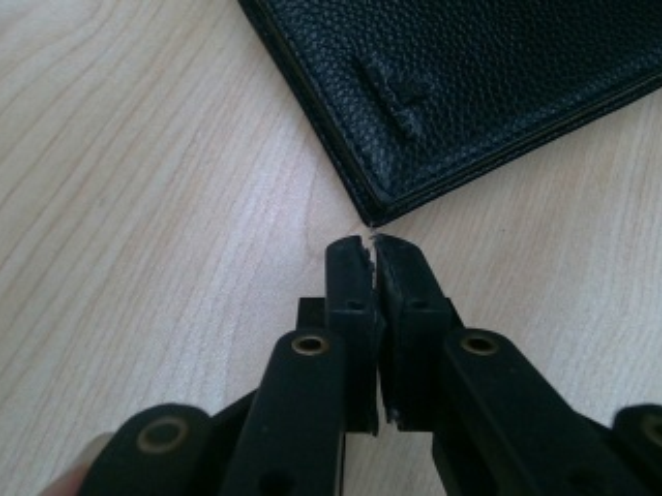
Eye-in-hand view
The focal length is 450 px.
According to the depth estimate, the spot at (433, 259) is 13.0cm from the camera.
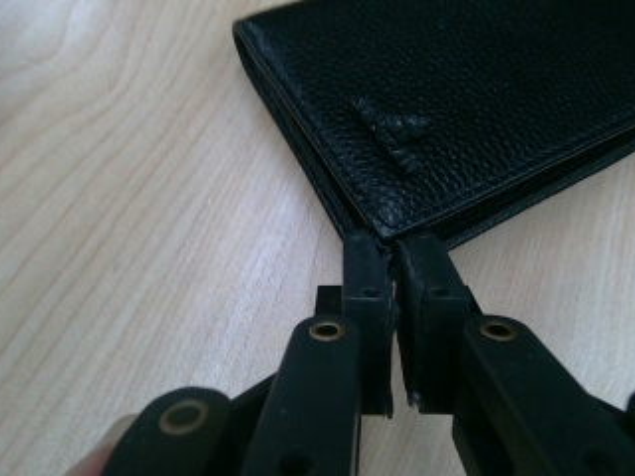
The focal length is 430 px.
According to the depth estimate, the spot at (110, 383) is 14.5cm from the camera.
